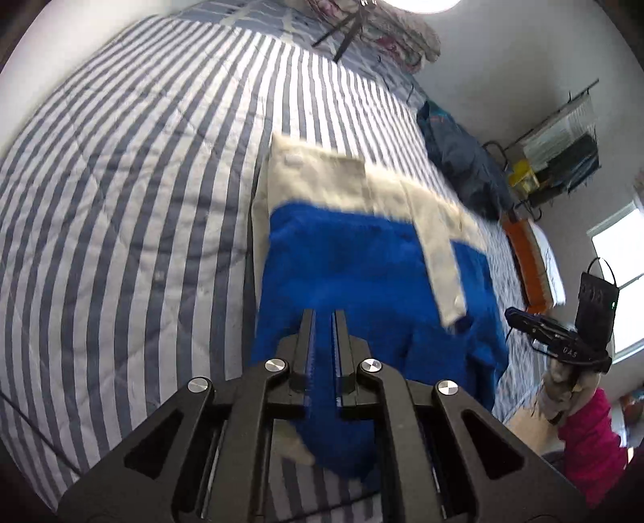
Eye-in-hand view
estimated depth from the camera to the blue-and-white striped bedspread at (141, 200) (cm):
14.5
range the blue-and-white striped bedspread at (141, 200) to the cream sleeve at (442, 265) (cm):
25.8
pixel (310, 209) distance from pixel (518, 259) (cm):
195.1
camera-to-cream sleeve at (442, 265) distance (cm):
21.0
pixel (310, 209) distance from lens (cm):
15.7
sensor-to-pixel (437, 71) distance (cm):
129.7
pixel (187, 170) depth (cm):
17.3
